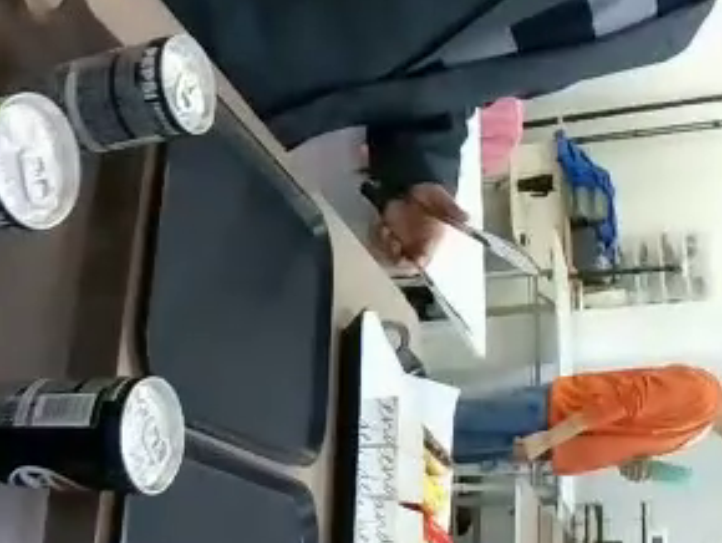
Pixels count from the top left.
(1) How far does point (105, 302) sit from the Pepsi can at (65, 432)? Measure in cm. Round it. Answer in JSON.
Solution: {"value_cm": 17}
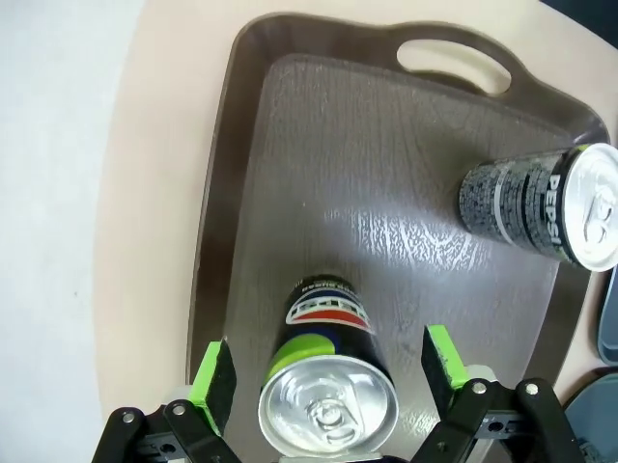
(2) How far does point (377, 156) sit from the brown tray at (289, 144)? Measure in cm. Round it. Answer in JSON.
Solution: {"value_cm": 6}
